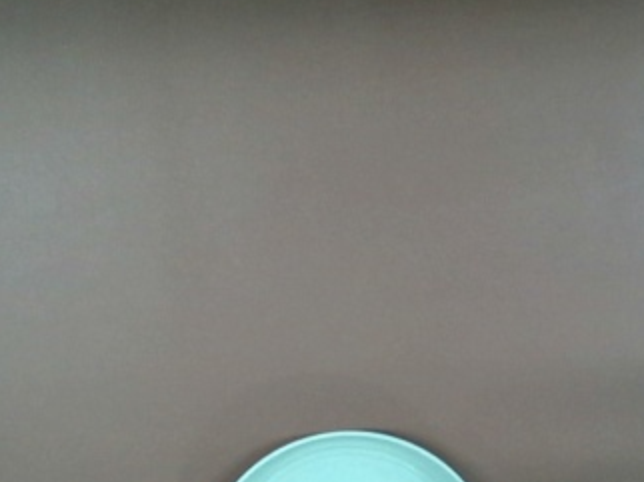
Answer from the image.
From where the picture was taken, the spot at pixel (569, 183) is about 52.7cm away.
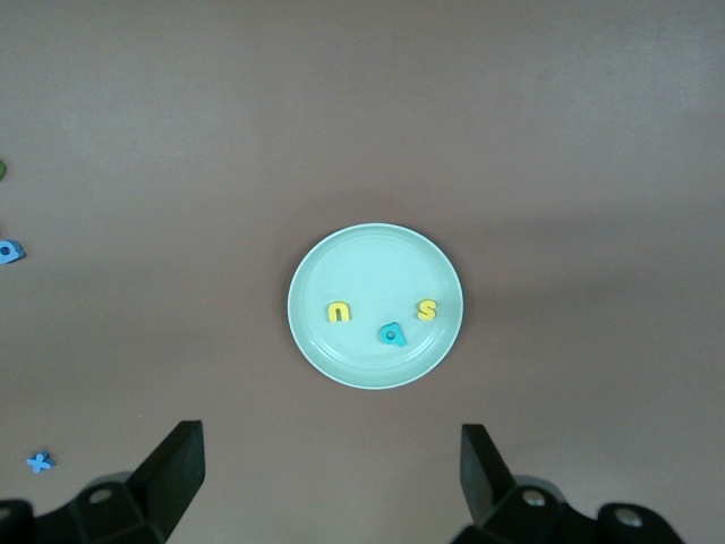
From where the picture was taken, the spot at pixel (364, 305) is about 51.8cm away.
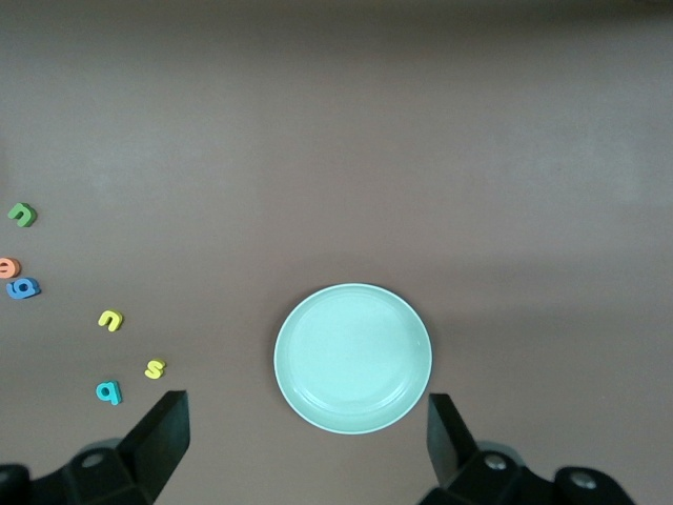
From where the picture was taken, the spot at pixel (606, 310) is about 53.7cm away.
